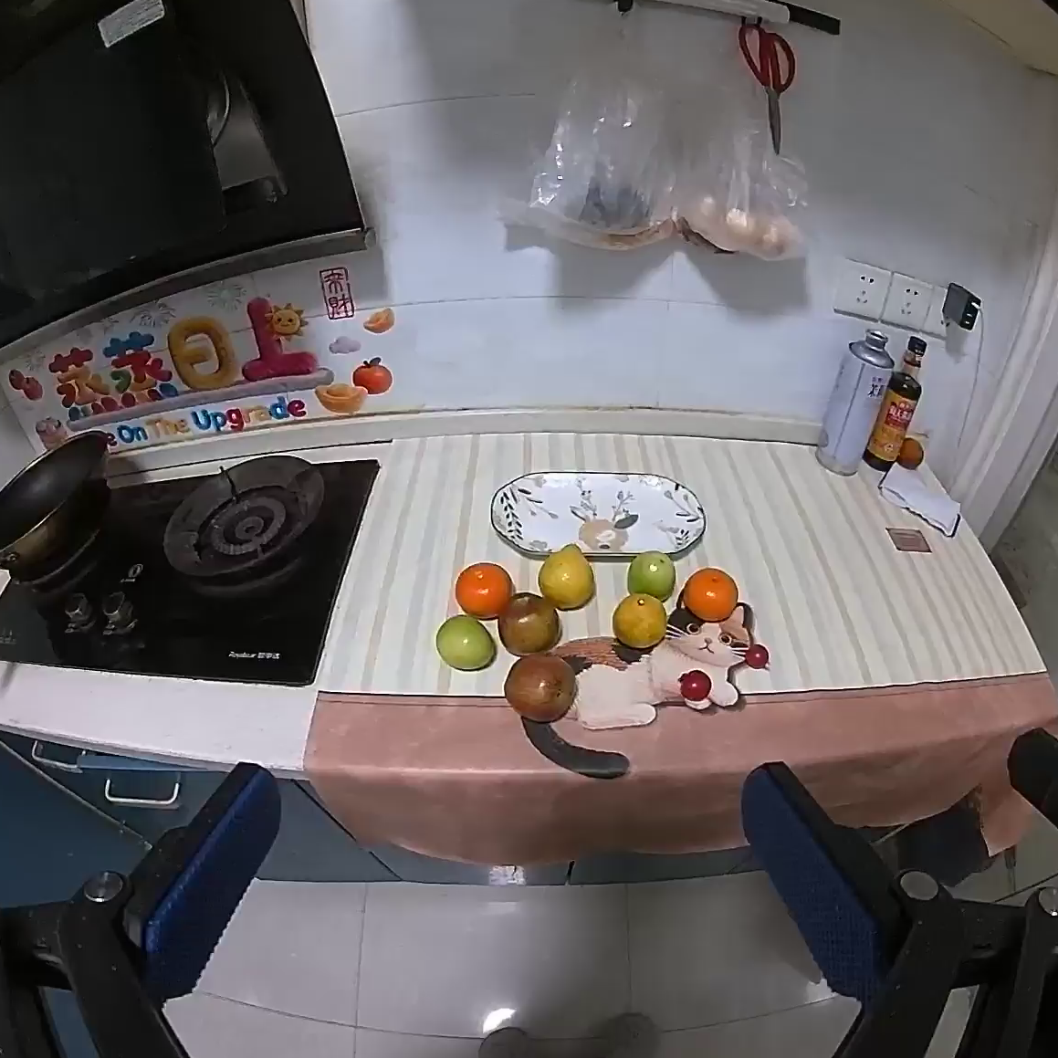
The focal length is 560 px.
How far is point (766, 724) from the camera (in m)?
0.532
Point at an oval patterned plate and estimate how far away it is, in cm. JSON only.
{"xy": [675, 504], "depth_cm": 73.0}
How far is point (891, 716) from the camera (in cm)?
52.1
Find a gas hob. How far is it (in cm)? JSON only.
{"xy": [186, 576], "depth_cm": 63.9}
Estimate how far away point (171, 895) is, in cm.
6.9
